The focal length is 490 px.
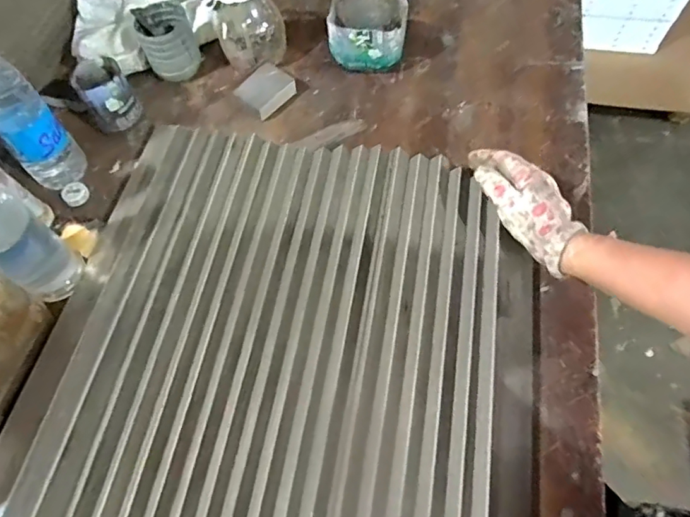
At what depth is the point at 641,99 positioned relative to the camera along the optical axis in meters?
1.615

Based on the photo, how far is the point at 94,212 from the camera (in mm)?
599

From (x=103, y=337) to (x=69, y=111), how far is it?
366 mm

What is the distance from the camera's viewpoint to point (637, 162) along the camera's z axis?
131.1cm

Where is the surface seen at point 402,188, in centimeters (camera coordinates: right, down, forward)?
(6.1, -7.5, 53.1)

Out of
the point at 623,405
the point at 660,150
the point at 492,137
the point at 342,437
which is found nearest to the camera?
the point at 342,437

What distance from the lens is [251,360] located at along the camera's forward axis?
0.455 metres

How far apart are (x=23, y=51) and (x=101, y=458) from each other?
1.714 ft

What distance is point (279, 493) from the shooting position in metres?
0.405

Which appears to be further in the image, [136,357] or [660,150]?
[660,150]

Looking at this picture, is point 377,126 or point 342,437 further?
point 377,126

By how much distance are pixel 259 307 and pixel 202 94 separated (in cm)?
34.1

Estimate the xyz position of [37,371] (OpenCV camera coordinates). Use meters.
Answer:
(-0.306, 0.113, 0.480)

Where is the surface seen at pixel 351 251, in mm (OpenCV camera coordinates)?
(6, -6, 501)

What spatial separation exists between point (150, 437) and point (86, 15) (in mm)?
582

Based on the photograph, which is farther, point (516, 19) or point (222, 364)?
point (516, 19)

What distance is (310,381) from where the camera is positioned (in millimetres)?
448

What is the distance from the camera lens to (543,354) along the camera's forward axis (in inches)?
19.59

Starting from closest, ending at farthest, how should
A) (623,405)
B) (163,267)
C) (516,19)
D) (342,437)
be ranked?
(342,437) → (163,267) → (516,19) → (623,405)

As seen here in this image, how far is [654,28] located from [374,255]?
59.17 inches

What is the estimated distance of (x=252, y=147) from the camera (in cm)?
56.5

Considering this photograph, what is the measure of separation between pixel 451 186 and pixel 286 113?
247mm

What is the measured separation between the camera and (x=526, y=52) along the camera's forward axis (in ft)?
2.267
